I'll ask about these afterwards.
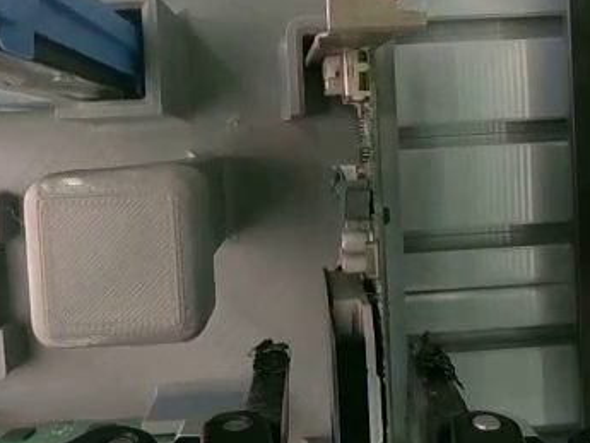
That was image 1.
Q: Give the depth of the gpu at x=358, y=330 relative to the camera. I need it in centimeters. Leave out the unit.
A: 18
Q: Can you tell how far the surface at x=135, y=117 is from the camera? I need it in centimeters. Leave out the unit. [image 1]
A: 21
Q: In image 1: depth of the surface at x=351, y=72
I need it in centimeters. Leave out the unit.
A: 17
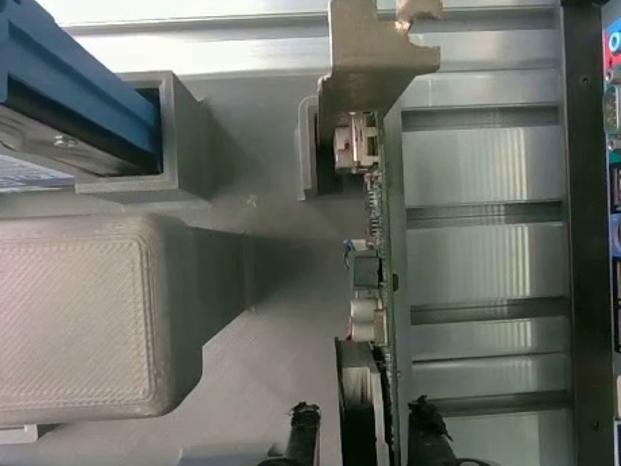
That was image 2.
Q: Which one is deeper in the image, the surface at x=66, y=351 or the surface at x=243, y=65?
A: surface at x=243, y=65
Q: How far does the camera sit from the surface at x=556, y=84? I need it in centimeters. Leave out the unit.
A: 21
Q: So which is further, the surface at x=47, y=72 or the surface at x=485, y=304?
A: surface at x=485, y=304
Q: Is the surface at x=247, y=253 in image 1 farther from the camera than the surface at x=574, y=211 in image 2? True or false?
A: True.
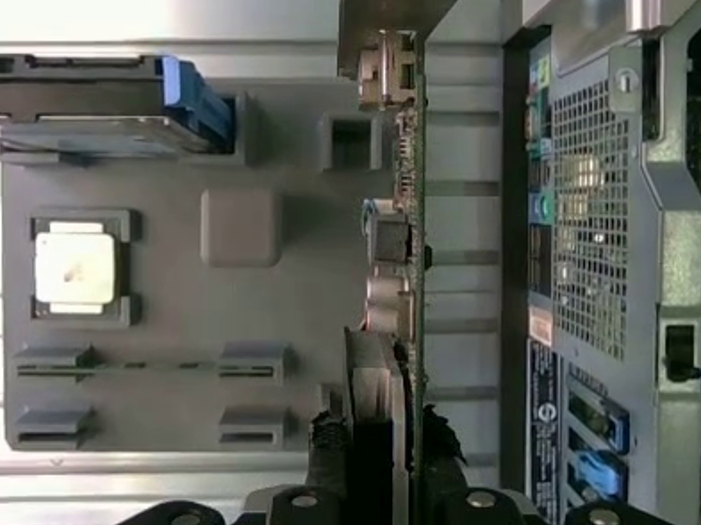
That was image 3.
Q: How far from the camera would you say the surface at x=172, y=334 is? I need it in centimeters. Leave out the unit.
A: 40
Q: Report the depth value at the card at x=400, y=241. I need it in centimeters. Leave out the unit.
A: 15
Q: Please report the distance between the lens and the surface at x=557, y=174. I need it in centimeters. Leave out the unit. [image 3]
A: 34
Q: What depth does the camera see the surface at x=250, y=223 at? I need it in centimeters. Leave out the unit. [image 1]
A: 25
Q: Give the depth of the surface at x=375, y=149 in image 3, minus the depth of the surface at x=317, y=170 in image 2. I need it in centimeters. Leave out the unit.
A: 17
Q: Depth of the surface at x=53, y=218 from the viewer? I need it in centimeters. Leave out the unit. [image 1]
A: 11
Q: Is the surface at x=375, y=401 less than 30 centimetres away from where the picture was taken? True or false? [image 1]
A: True.
